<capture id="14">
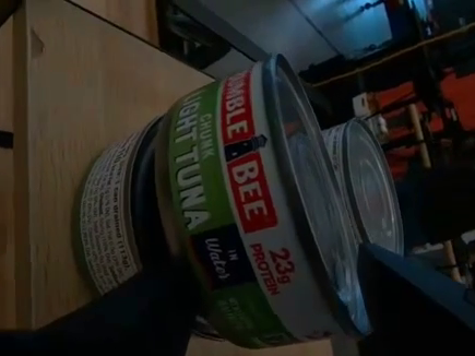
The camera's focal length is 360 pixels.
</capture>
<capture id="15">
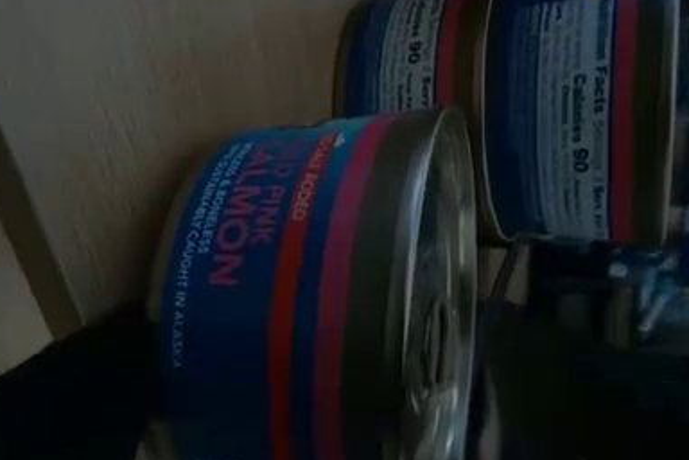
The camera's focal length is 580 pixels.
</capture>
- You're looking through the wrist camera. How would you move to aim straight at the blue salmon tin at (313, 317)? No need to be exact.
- left by 3 mm, up by 13 mm
